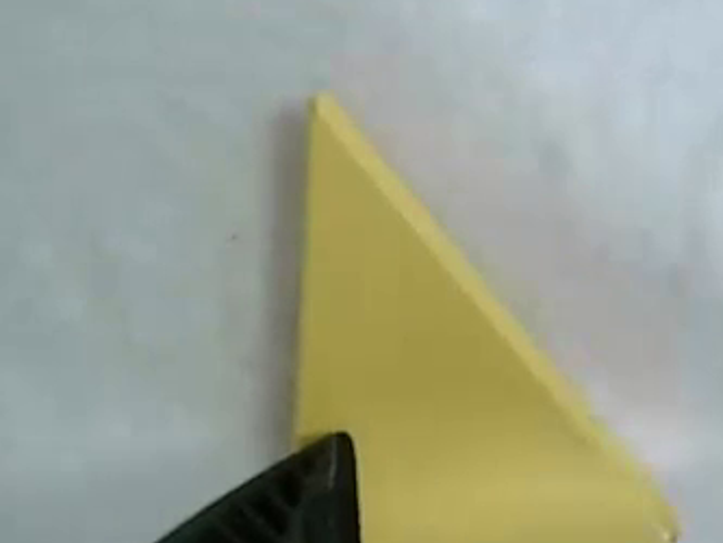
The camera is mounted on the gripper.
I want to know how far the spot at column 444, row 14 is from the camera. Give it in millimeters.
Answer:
~110mm
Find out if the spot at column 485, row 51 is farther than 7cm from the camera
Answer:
yes
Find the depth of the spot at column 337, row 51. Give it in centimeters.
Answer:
~11.2cm
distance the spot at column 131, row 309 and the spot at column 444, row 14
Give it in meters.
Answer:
~0.053m
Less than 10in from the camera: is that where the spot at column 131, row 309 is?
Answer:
yes
